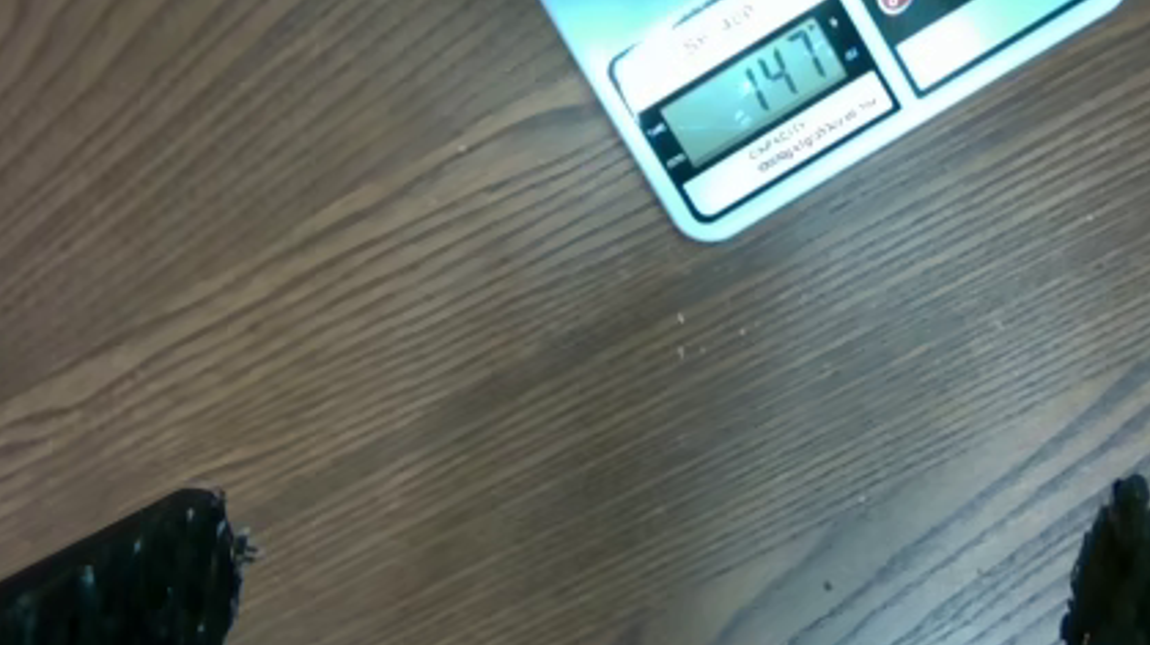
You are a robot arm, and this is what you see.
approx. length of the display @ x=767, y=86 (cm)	5
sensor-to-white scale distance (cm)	26
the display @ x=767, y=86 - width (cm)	2
